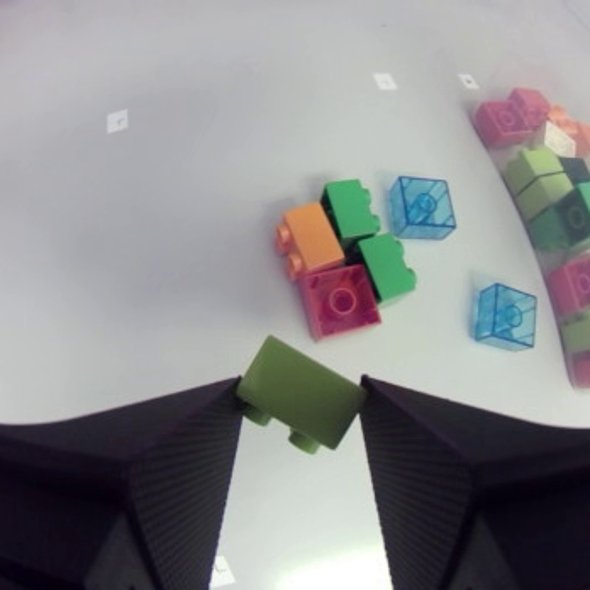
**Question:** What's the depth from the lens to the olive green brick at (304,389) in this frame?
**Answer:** 9.9 centimetres

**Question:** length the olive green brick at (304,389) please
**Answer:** 3.1 centimetres

